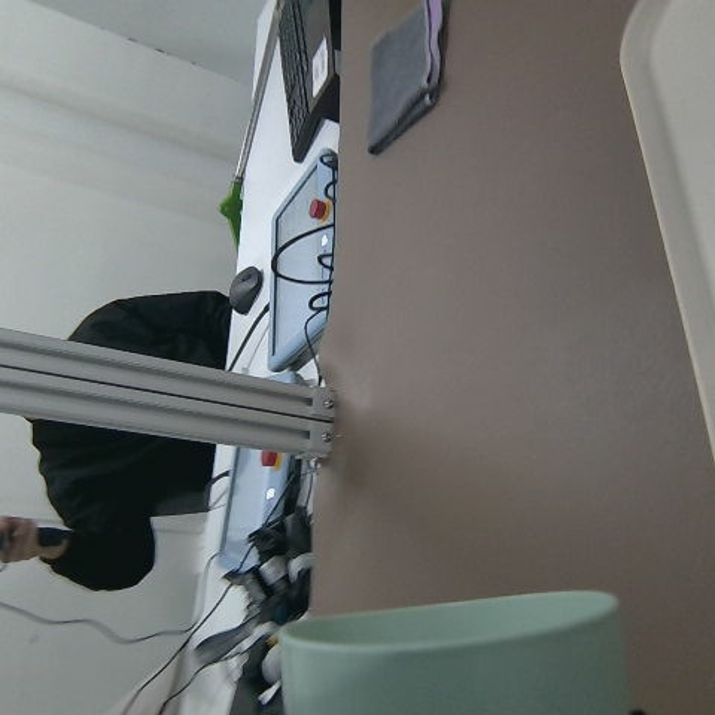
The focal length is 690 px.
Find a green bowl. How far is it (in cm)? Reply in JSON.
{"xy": [532, 651], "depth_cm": 12.4}
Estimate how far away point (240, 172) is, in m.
1.437
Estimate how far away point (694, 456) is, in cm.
33.2
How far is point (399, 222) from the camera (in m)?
0.641
